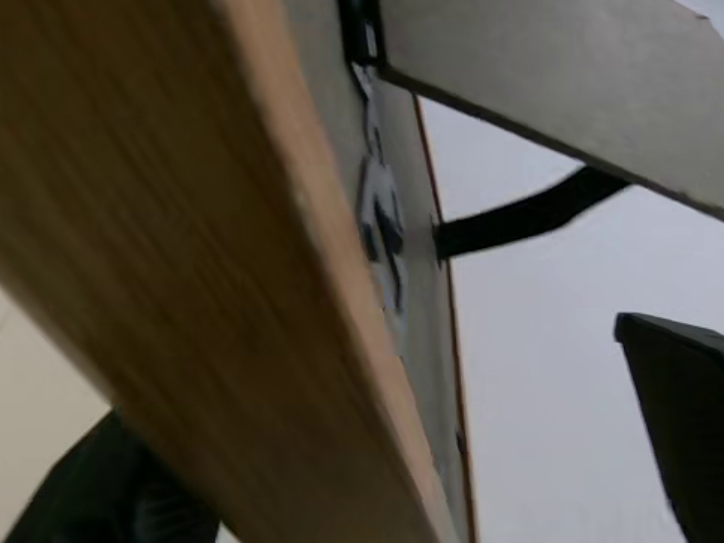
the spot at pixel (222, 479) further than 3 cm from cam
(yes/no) yes
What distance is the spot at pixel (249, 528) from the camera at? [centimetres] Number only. 6.9
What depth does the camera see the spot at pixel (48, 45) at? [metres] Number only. 0.041
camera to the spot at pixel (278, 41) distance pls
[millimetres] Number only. 50
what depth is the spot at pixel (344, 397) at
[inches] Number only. 2.1
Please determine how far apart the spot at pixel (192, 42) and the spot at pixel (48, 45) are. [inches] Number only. 0.4
